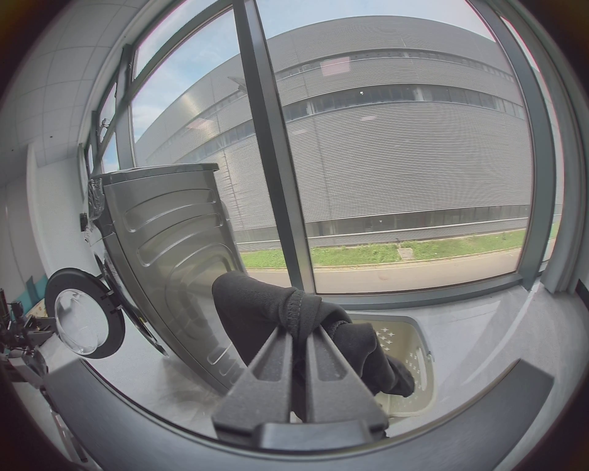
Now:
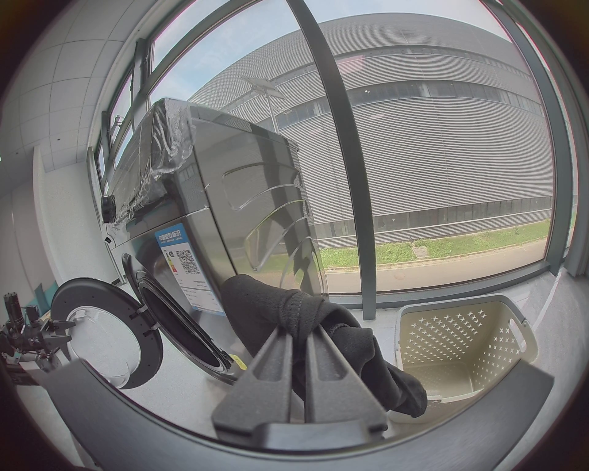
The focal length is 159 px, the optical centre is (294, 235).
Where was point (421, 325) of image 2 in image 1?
hidden
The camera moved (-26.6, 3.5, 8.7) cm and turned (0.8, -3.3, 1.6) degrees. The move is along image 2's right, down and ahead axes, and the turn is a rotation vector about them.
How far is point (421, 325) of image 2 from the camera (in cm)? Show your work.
Match in image 1: hidden, so can't triangulate
Depth by eye ≈ 34.8 cm
